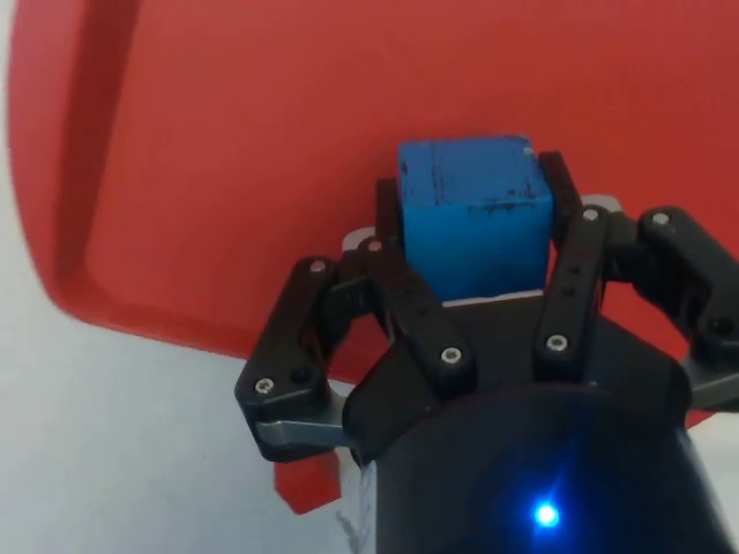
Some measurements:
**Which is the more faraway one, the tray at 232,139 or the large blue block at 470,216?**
the tray

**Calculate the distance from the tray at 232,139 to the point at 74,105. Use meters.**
0.062 metres

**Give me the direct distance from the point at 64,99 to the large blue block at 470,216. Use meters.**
0.161 metres

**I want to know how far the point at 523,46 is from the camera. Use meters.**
0.292 metres

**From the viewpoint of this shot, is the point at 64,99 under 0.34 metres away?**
yes

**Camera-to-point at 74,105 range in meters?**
0.266 metres

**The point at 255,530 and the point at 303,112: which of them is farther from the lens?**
the point at 255,530

